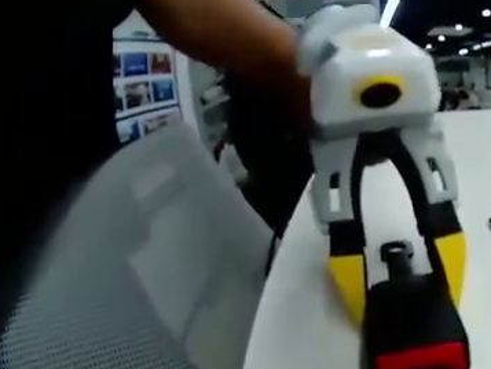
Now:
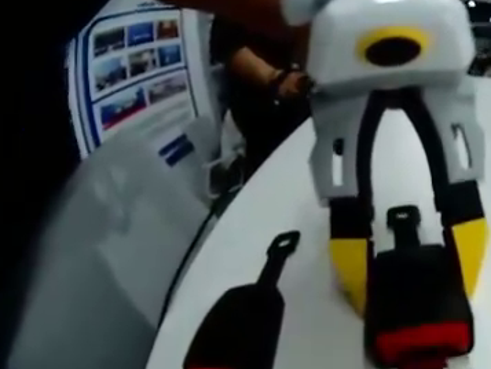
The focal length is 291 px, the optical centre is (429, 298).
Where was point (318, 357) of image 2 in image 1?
out of view
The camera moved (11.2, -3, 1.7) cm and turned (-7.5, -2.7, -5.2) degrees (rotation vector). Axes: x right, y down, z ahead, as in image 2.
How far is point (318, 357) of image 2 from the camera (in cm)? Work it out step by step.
Same point in image 1: out of view, so can't triangulate
Depth ≈ 15.4 cm
